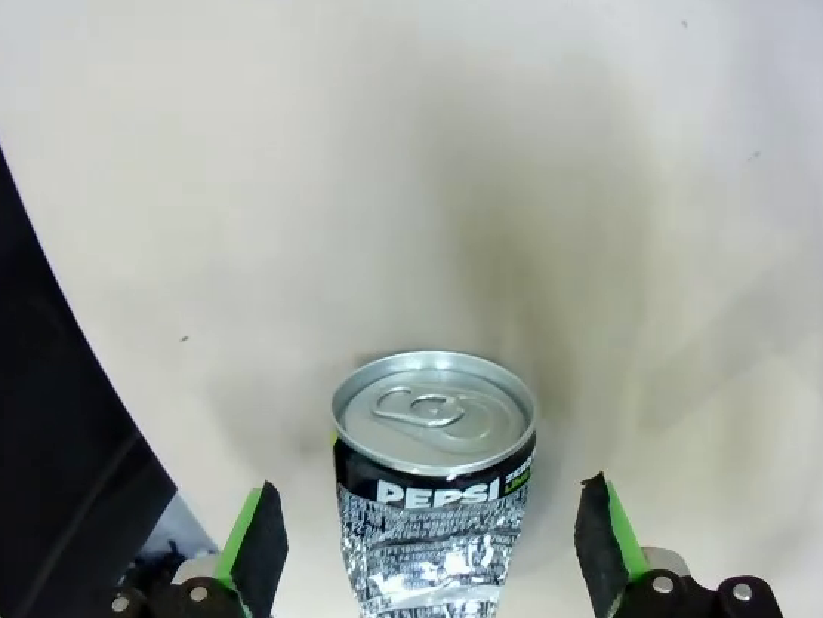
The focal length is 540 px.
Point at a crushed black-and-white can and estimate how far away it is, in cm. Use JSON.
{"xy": [432, 512], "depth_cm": 11.8}
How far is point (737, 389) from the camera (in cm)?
13.6
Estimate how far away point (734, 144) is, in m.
0.11
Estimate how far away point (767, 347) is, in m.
0.13
